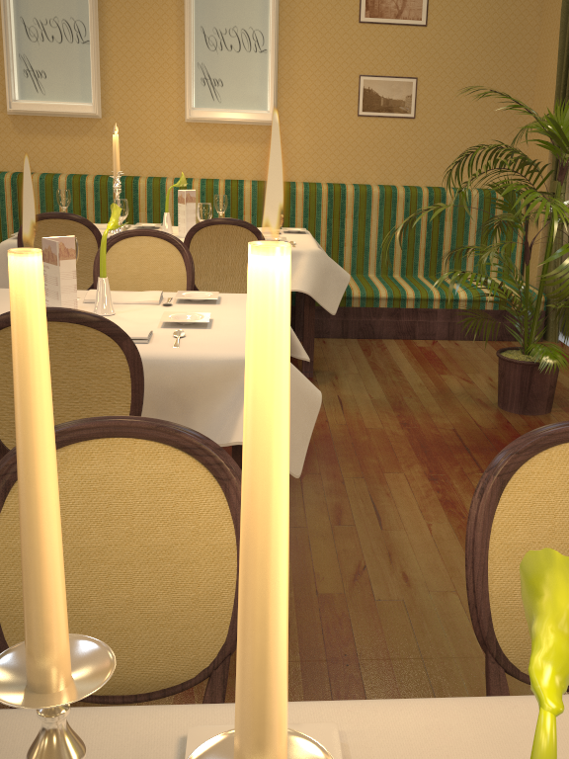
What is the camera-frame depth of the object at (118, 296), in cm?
329.1
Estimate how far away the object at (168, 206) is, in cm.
535.5
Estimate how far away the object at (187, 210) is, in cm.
526.2
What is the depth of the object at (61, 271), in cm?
287.7
